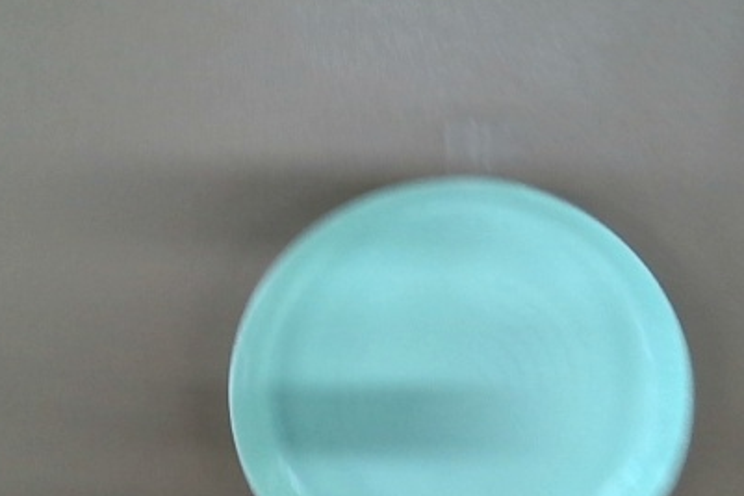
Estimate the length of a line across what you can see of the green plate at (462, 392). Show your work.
True span ≈ 19.0 cm
Edges: (229, 394), (692, 394)
Apparent span = 692 − 229 = 463 px
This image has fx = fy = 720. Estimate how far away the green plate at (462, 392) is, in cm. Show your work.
Distance from the camera = focal length × true span / apparent span = 720 × 19.0 / 463 = 29.5 cm
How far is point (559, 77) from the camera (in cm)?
27.3
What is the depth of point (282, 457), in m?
0.32
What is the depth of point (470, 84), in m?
0.28
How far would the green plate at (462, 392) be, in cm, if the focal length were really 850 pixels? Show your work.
Distance from the camera = focal length × true span / apparent span = 850 × 19.0 / 463 = 34.9 cm
